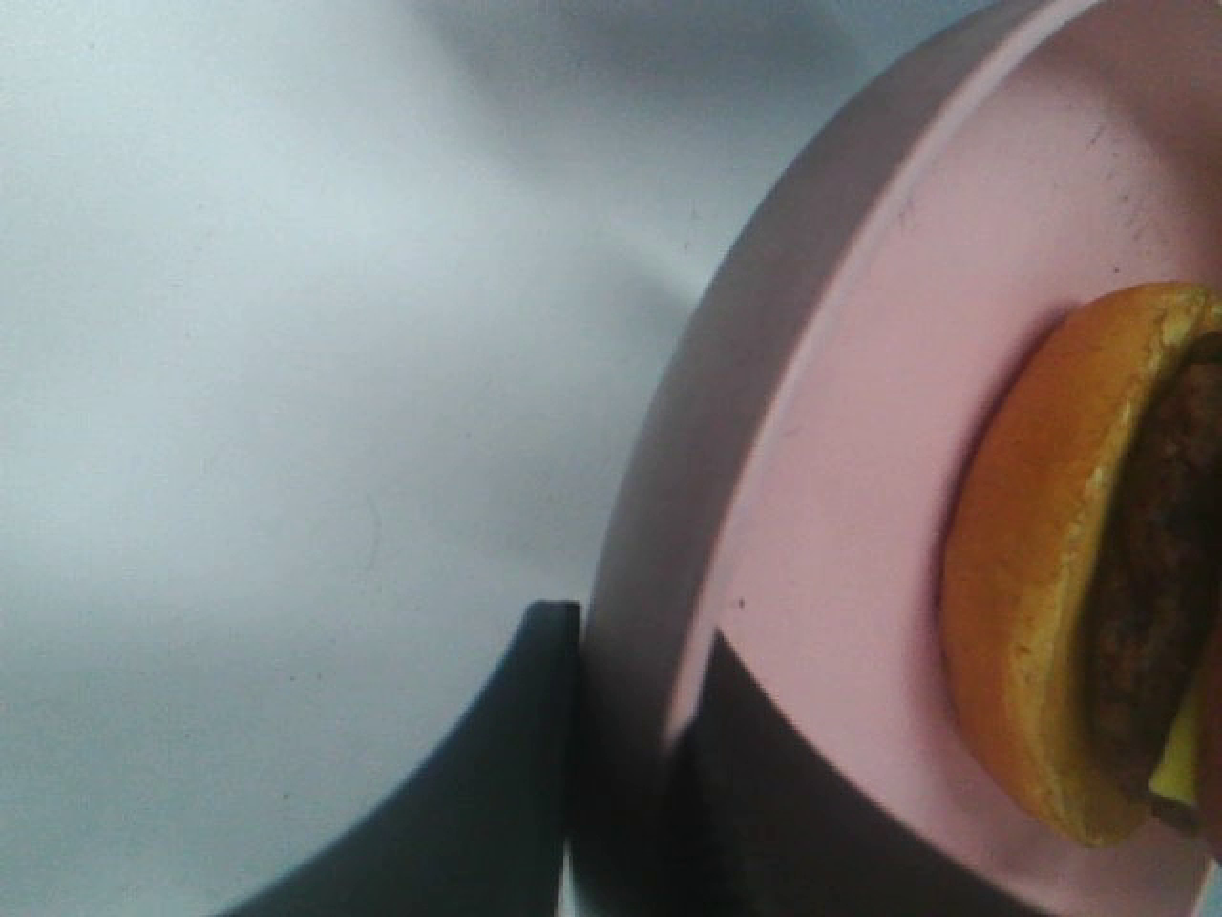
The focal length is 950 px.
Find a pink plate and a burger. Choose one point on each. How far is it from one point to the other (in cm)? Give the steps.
Pink plate: pixel (1028, 167), depth ≈ 14.6 cm
Burger: pixel (1083, 535), depth ≈ 15.0 cm
Gap in the image plane ≈ 5.7 cm
Depth gap = 15.0 - 14.6 = 0.4 cm
Distance = √(gap in the image plane² + depth gap²) = √(5.7² + 0.4²) = 5.7 cm
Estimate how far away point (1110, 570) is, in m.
0.152
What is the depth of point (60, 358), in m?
0.211
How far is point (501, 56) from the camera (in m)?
0.264
